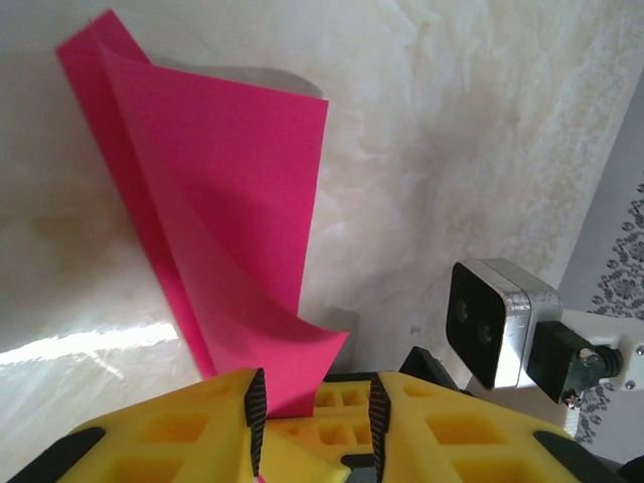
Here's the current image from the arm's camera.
The distance between the lens and the point at <405, 450> is 0.066 m.
A straight line from the point at <142, 143> to the paper at <231, 201> would be 0.029 m long.
In the depth comparison of the point at <169, 280> and the point at <513, 105>, the closer one is the point at <169, 280>.
In this image, the depth of the paper at <231, 201> is roughly 0.115 m.
The point at <316, 177> sits 0.131 m from the camera.
In camera coordinates, the point at <516, 254> has a depth of 0.362 m.
